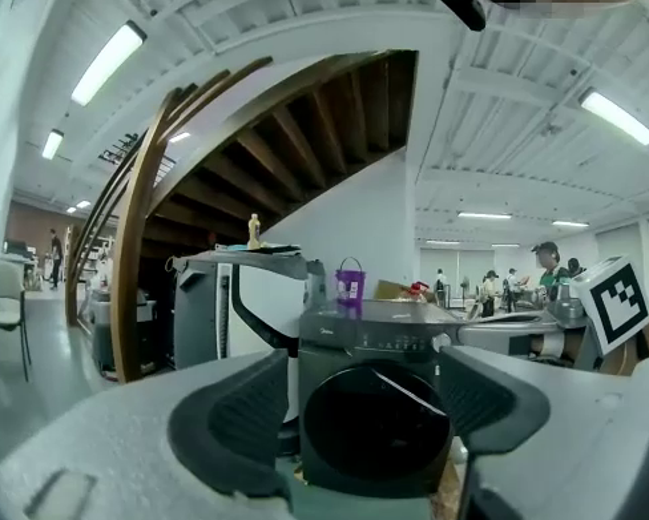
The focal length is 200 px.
With the spot at [225, 168] set to zero depth, the spot at [374, 185] sits at 0.74 m.
From the lens, the control strip near [378, 345] is about 0.61 m away.
The range from the camera to the spot at [274, 212] is 2.19 m.
